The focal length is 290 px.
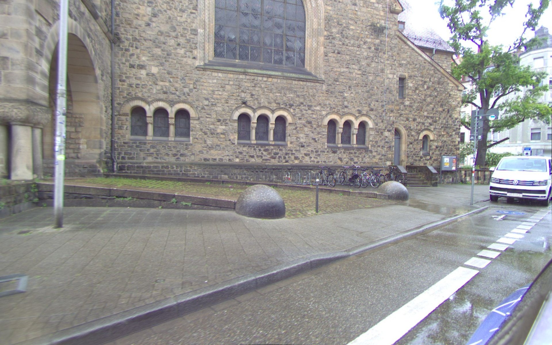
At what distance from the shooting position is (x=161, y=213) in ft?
22.4

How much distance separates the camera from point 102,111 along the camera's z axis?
12329 millimetres

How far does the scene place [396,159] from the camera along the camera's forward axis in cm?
1961

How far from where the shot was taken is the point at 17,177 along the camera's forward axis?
6.82 m

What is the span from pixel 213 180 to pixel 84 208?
20.3 ft

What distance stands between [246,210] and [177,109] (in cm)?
953

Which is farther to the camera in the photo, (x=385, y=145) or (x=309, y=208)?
(x=385, y=145)

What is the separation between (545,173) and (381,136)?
796 centimetres

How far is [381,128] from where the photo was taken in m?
17.7

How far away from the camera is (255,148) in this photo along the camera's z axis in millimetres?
15530

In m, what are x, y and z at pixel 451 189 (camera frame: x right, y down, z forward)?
(9.81, 1.08, 15.61)

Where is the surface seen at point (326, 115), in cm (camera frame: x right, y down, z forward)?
(317, -303, 1663)

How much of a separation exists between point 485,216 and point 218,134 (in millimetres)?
11604

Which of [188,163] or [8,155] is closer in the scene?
[8,155]

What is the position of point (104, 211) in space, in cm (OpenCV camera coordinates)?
(-394, 96, 670)

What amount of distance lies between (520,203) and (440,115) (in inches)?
413

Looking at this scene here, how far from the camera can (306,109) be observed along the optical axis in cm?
1628

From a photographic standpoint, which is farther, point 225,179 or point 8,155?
point 225,179

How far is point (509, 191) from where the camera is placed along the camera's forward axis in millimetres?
11352

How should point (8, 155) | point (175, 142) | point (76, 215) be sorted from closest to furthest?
point (76, 215), point (8, 155), point (175, 142)

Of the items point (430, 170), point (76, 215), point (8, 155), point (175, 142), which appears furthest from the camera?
point (430, 170)

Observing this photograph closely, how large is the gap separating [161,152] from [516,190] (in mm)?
15562

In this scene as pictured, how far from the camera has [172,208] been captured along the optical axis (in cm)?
741
